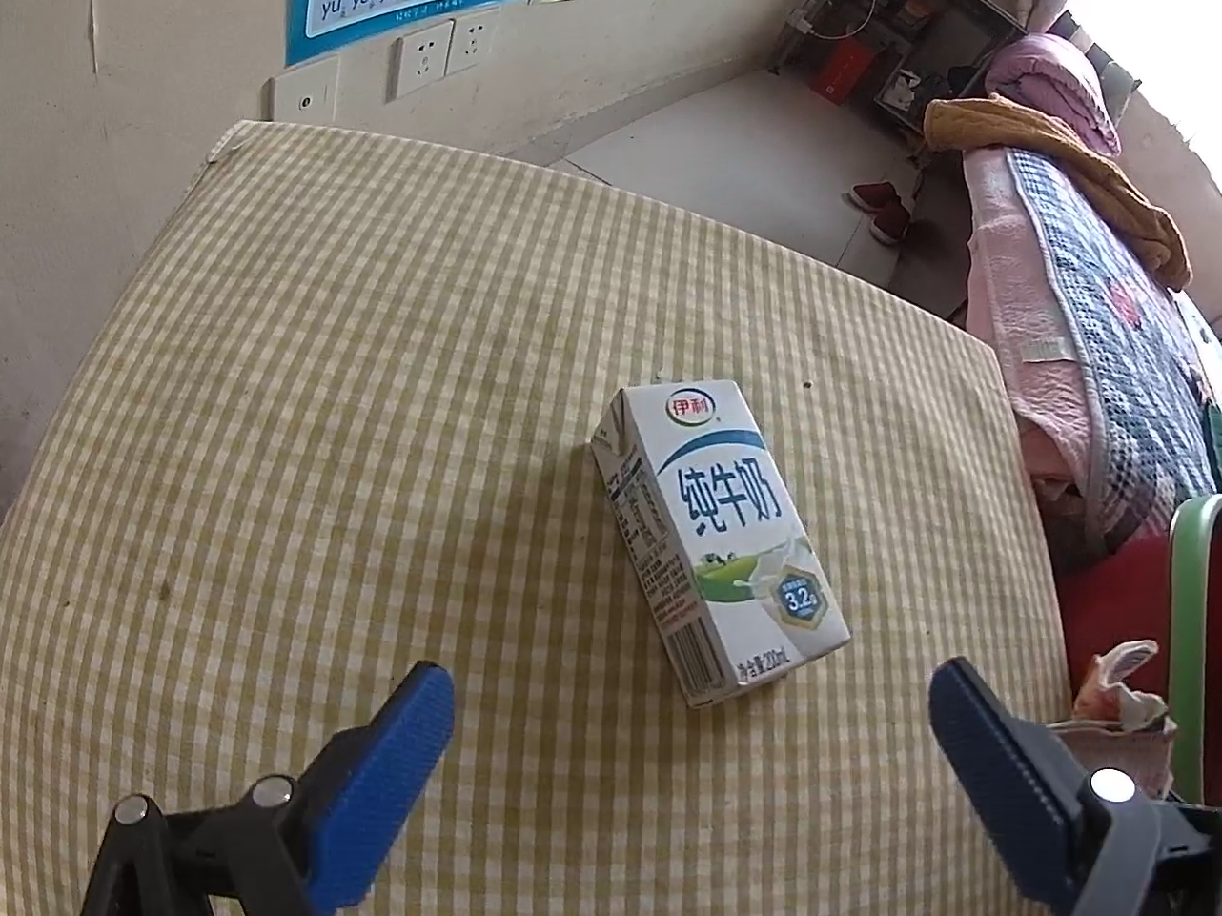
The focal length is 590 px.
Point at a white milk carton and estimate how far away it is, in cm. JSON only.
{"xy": [721, 543], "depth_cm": 19.0}
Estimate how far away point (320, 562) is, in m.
0.169
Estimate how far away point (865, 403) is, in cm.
31.4
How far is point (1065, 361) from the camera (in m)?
0.424
